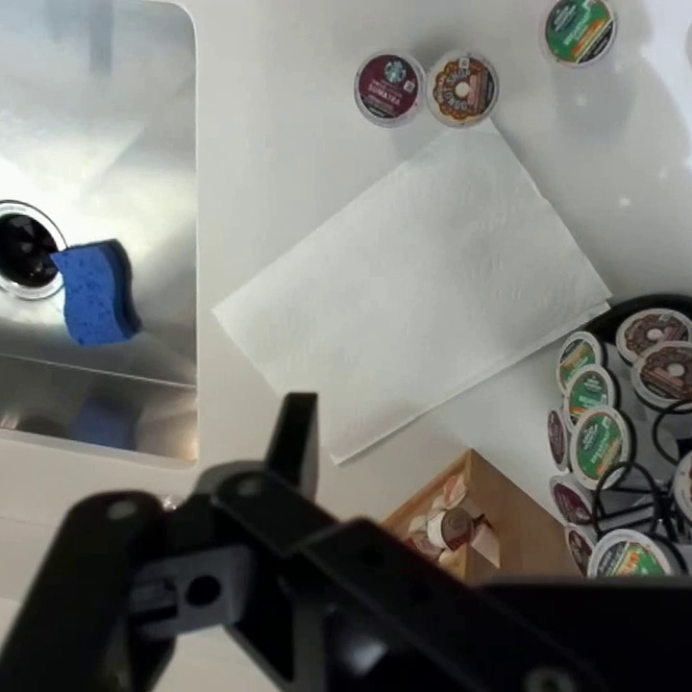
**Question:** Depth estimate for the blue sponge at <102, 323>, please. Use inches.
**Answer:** 32 inches

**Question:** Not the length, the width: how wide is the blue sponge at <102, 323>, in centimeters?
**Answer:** 8 centimeters

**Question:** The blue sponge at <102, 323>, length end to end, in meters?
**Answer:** 0.12 meters

